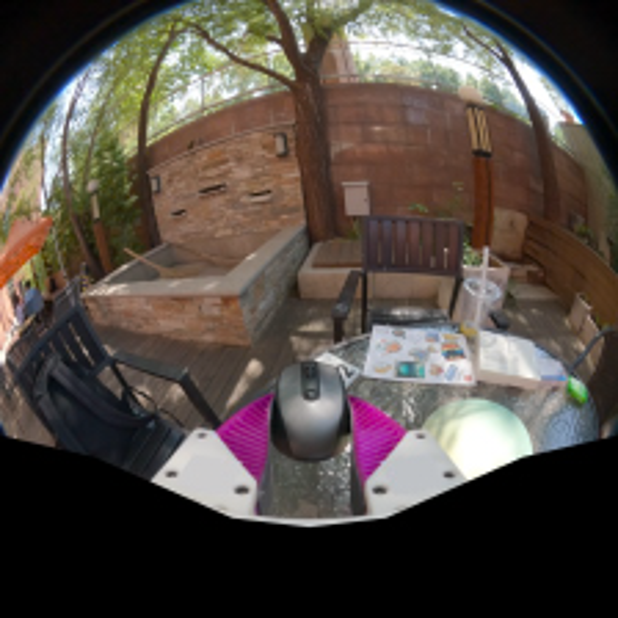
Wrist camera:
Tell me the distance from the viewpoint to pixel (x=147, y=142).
About 2.82 meters
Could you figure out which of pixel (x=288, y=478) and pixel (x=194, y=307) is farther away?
Pixel (x=194, y=307)
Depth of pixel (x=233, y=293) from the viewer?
About 1.48 meters
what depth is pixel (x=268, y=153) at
About 2.60 meters
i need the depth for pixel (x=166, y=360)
About 1.63 meters
